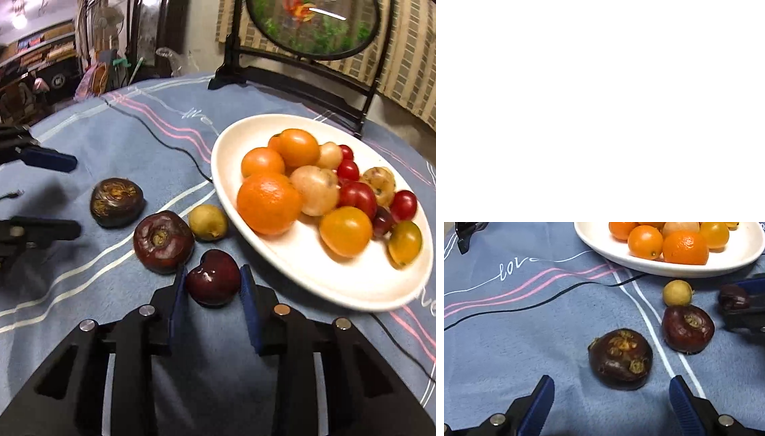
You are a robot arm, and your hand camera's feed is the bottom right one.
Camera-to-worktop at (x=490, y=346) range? It's about 17.7 centimetres away.
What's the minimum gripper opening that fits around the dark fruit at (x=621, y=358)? My estimate is 4.3 centimetres.
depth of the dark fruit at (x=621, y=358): It's roughly 13.5 centimetres from the lens.
